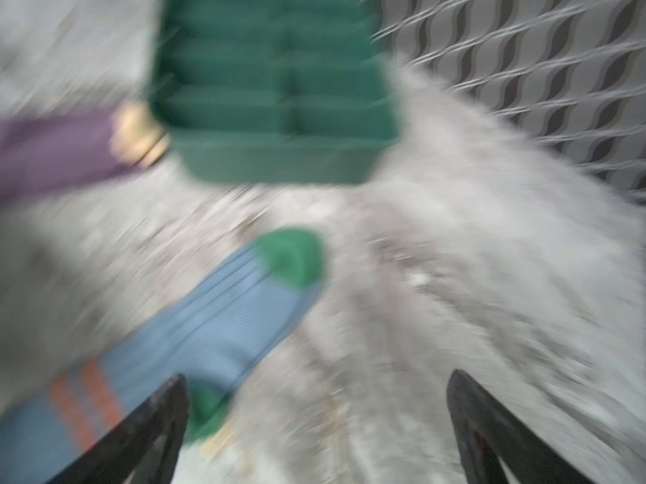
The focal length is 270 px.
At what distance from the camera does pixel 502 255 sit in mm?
335

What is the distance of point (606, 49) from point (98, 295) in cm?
63.0

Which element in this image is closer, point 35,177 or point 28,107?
point 35,177

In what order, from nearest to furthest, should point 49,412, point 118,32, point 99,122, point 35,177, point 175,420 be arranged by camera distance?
point 175,420, point 49,412, point 35,177, point 99,122, point 118,32

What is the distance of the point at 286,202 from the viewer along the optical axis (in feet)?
1.002

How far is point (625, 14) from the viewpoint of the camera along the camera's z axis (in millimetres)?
317

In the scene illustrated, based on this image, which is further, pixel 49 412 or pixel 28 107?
pixel 28 107

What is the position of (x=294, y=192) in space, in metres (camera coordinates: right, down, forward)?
(-0.033, -0.053, 0.312)

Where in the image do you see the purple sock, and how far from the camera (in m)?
[42,146], 0.263 m

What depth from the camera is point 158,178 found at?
287mm

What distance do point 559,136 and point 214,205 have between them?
1.740 ft

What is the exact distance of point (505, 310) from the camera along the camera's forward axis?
30.9cm

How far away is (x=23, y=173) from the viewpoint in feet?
0.830

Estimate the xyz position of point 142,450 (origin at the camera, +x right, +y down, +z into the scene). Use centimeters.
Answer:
(-4.6, 5.0, 7.1)

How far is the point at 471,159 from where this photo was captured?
0.386 m

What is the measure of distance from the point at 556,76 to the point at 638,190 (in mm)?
222

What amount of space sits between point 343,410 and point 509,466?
19.5 cm

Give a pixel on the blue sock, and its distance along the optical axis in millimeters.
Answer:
(219,327), 248 millimeters

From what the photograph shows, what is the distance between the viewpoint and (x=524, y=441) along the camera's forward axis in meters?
0.067
